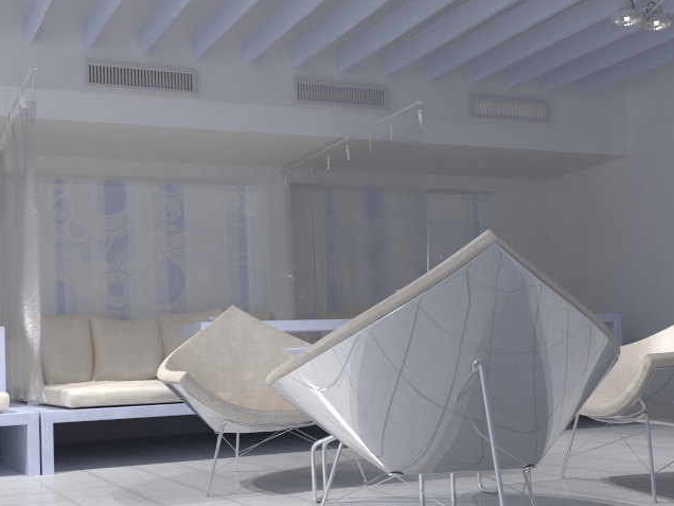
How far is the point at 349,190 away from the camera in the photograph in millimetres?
6349

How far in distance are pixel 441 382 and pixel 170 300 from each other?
5094mm

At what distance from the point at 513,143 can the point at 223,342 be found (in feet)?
12.2

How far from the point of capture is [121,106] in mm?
5799

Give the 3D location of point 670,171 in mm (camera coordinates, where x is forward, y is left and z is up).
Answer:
(7264, -2490, 606)

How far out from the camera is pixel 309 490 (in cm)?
353

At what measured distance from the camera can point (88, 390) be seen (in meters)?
4.51

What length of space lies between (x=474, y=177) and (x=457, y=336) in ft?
20.3

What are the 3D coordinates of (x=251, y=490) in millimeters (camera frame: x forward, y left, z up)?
(3585, 329, -918)

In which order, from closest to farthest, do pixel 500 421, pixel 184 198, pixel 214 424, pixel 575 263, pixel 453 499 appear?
pixel 500 421
pixel 453 499
pixel 214 424
pixel 184 198
pixel 575 263

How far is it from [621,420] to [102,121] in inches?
146

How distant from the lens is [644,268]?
24.5 ft

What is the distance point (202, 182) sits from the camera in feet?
23.6

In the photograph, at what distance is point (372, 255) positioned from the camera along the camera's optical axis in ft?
19.8

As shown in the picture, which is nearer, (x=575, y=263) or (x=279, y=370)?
(x=279, y=370)

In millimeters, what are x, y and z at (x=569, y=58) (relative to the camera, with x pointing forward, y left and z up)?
(6556, -1569, 1310)

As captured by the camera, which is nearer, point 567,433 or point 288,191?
point 567,433

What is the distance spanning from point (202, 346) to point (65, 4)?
9.04ft

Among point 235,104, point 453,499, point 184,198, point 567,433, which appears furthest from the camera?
point 184,198

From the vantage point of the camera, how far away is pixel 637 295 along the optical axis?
7531 mm

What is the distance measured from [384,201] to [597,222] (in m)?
2.78

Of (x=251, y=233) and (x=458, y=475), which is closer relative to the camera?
(x=458, y=475)

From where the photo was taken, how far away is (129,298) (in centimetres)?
688
